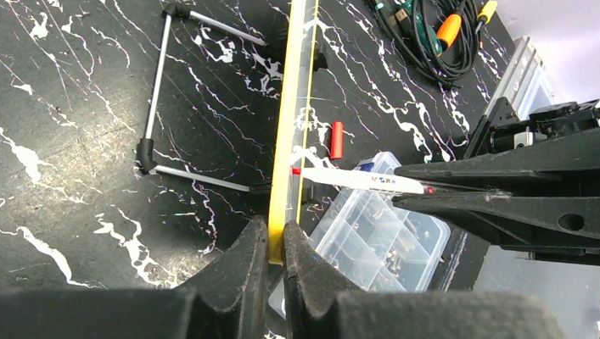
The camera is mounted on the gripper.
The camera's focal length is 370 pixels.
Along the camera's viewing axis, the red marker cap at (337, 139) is 40 cm out.
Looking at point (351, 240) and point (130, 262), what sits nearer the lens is point (130, 262).
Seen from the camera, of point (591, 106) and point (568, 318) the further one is point (568, 318).
